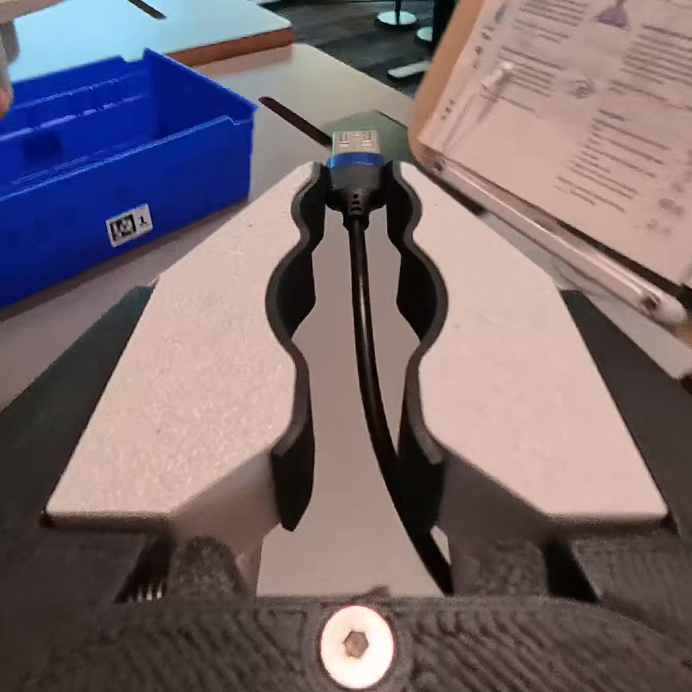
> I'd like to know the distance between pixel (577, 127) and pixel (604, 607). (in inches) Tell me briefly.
A straight line from pixel (577, 127) to pixel (604, 607) would be 15.9 in long.
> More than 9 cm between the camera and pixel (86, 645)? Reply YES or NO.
NO
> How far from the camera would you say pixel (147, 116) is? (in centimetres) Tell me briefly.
Along the camera's viewing axis, pixel (147, 116) is 68.1 cm out.
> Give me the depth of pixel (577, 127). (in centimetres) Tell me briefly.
Pixel (577, 127) has a depth from the camera of 39.7 cm.
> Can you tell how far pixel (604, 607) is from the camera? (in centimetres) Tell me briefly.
Pixel (604, 607) lies at roughly 6.1 cm from the camera.
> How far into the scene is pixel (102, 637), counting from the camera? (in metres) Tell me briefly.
In this image, the depth of pixel (102, 637) is roughly 0.057 m.
